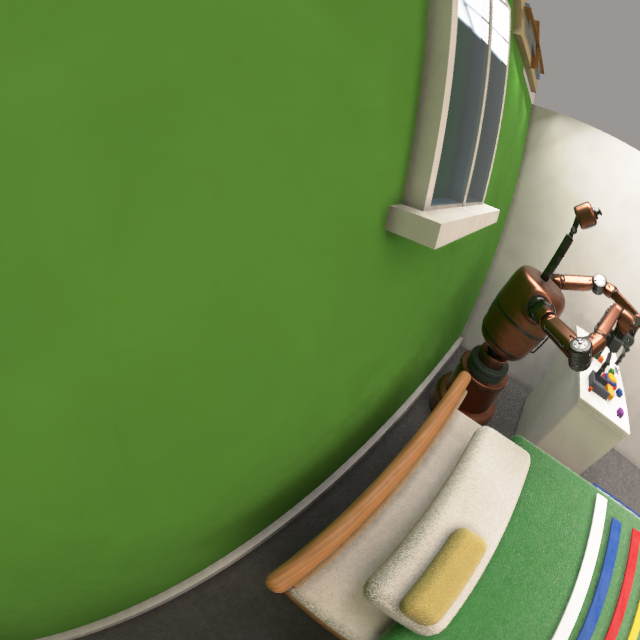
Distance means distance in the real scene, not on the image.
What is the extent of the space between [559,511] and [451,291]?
1191 mm

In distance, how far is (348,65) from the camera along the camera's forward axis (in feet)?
0.823

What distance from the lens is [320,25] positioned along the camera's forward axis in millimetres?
190

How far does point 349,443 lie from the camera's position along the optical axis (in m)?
1.212

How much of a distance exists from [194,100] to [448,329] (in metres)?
1.795

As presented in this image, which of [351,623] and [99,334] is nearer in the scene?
[99,334]

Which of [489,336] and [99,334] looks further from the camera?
[489,336]

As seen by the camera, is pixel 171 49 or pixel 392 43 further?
pixel 392 43

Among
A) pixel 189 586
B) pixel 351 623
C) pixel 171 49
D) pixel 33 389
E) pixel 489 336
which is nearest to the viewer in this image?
pixel 171 49

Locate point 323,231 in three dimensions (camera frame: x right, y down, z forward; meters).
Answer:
(0.005, -0.131, 0.392)

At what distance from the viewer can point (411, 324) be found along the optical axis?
37.36 inches

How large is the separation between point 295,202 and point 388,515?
1.071 m

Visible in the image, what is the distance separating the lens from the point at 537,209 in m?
1.512

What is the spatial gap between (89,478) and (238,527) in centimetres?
76.4

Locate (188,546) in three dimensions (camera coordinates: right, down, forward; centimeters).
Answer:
(-42.0, 72.4, 59.5)

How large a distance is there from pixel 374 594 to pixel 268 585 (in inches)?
12.00

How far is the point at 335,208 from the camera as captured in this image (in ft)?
1.260

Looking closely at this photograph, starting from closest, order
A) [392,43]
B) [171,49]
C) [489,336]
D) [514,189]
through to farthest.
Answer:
[171,49] < [392,43] < [489,336] < [514,189]

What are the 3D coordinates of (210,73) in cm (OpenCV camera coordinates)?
(-10.1, -22.7, 16.6)

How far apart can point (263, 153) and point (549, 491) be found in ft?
4.967

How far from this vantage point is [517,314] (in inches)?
45.41

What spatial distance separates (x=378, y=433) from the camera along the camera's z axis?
158.8cm

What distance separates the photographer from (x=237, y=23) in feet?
0.469
